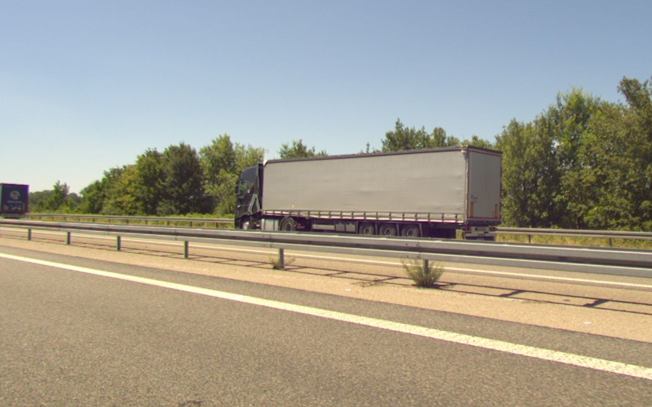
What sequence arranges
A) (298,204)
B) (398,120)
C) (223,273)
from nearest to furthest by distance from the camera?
(223,273), (298,204), (398,120)

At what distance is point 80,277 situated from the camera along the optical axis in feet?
39.0

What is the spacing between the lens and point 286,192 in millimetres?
31487

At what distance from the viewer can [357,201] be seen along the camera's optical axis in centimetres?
2747

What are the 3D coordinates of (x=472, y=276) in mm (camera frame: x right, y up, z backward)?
(2706, -1316, -10795)

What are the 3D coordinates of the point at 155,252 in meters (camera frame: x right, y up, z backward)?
(-4.67, -1.33, -17.27)

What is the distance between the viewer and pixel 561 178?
31485 mm

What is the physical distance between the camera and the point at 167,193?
6403cm

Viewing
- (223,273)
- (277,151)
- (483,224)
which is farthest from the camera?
(277,151)

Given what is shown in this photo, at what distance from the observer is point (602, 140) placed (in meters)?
29.5

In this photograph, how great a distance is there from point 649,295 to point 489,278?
115 inches

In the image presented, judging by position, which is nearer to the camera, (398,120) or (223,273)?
(223,273)

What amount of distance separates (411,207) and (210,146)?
43464 mm

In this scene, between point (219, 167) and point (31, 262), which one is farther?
point (219, 167)

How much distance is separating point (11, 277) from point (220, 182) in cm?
5650

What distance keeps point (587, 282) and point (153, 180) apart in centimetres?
6110

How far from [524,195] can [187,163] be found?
1840 inches

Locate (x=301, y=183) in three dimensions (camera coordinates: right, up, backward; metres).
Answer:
(-1.17, 1.00, -30.68)

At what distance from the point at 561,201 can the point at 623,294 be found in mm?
24648

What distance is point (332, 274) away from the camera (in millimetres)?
11352

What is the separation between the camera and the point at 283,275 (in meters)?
11.5

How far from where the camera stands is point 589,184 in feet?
110

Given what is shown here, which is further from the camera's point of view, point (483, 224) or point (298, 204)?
point (298, 204)
